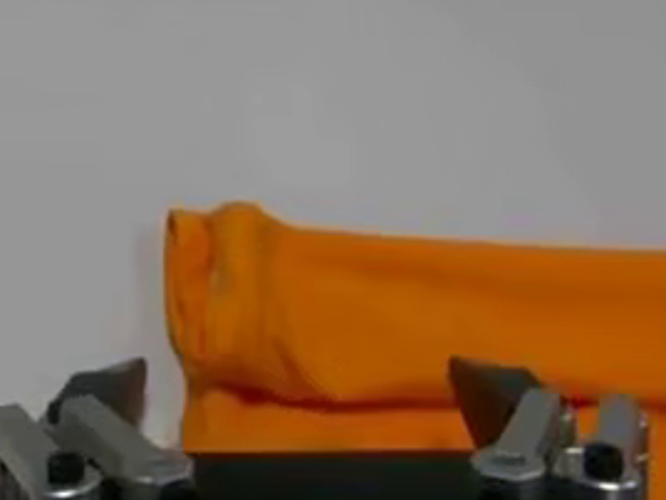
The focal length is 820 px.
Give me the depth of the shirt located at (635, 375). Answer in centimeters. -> About 28.6 centimeters from the camera.
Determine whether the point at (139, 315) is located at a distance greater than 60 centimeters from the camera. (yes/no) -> no
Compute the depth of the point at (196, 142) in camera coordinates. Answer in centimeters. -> Roughly 32.5 centimeters.
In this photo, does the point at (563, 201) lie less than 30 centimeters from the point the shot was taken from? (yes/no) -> no
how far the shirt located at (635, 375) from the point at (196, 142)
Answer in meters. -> About 0.182 meters.
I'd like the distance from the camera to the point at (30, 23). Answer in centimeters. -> Close to 35.3 centimeters.
